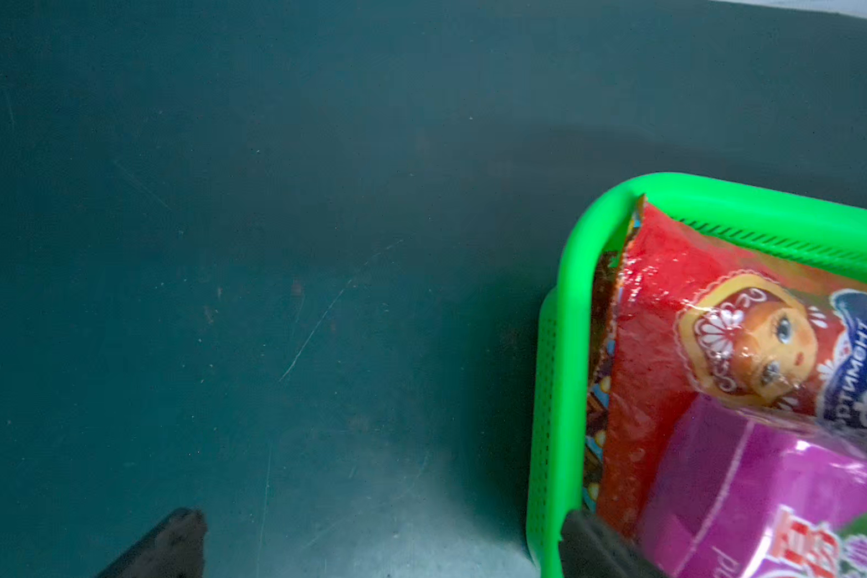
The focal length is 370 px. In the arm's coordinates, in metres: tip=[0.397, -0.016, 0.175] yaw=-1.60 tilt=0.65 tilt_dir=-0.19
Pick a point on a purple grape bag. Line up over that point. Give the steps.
Purple grape bag: at (774, 522)
Spot straight below the gripper: (356, 446)
Error right in the image: about 0.136 m
Error up in the image: about -0.008 m
Image right, in the arm's axes = (cos(yaw), sin(yaw)) = (cos(-1.60), sin(-1.60)) = (-0.029, -1.000)
Image up, in the arm's axes = (-sin(yaw), cos(yaw)) = (1.000, -0.029)
Move = error right * image right + error up * image up = 0.136 * (-0.029, -1.000) + (-0.008) * (1.000, -0.029) = (-0.012, -0.136) m
Target = tip + move = (0.397, -0.016) + (-0.012, -0.136) = (0.385, -0.152) m
Distance to move = sqrt((-0.012)^2 + (-0.136)^2) = 0.137 m
Lined up before the move (within 0.02 m)? 0.137 >= 0.02, so no
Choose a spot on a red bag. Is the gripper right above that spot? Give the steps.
Red bag: at (752, 328)
Spot straight below the gripper: (356, 446)
Error right in the image: about 0.177 m
Error up in the image: about 0.060 m
Image right, in the arm's axes = (cos(yaw), sin(yaw)) = (cos(-1.60), sin(-1.60)) = (-0.029, -1.000)
Image up, in the arm's axes = (-sin(yaw), cos(yaw)) = (1.000, -0.029)
Move = error right * image right + error up * image up = 0.177 * (-0.029, -1.000) + 0.060 * (1.000, -0.029) = (0.055, -0.179) m
Target = tip + move = (0.397, -0.016) + (0.055, -0.179) = (0.452, -0.195) m
Distance to move = sqrt(0.055^2 + (-0.179)^2) = 0.187 m
Lined up (within 0.02 m)? 0.187 >= 0.02, so no
